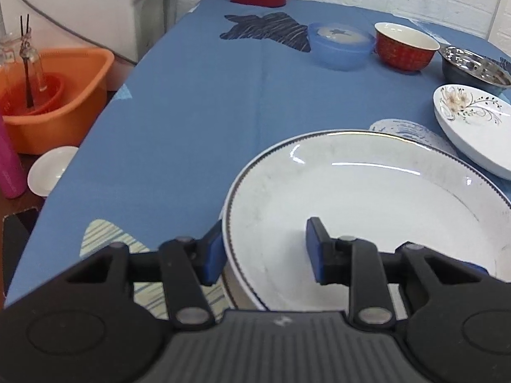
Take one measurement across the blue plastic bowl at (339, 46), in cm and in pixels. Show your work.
Physical span ≈ 8.8 cm
Edge pixels: (309, 44), (373, 49)
Span in pixels = √((373 − 309)² + (49 − 44)²) = 64 px
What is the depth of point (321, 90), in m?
0.368
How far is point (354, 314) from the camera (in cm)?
6.0
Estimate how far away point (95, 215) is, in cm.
19.6
